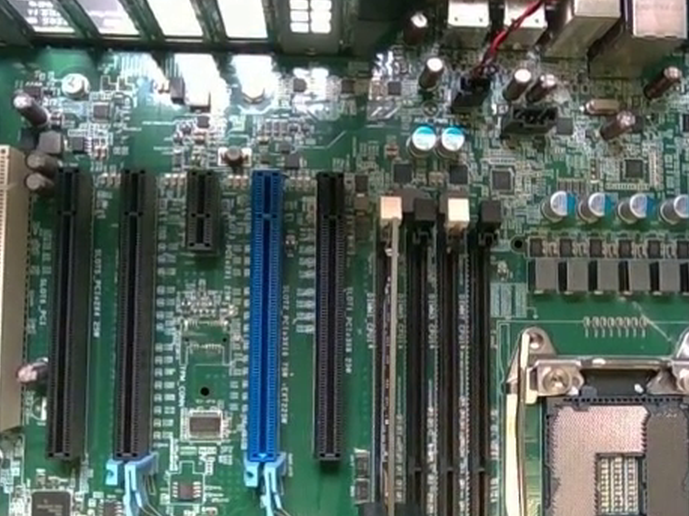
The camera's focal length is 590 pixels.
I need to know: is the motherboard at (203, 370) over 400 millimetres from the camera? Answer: No
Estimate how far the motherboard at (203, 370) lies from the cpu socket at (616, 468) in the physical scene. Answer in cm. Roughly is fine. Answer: About 14 centimetres
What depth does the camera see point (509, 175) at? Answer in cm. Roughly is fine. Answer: About 20 centimetres
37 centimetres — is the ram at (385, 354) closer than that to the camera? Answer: Yes
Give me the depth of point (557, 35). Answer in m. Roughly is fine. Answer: About 0.20 metres
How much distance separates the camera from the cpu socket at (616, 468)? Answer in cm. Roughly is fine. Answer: About 19 centimetres
